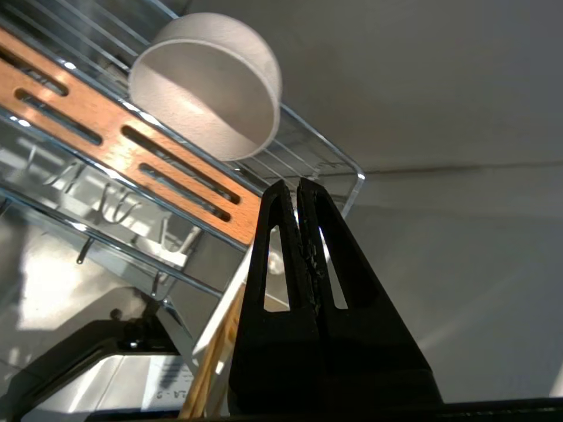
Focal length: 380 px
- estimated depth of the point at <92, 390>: 58.2 cm
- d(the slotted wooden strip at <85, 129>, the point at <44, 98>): 3.2 cm
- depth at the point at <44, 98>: 26.0 cm
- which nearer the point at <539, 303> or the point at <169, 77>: the point at <539, 303>
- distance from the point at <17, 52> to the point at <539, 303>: 39.2 cm
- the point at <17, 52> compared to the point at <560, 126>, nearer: the point at <17, 52>
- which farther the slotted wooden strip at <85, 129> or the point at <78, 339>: the point at <78, 339>
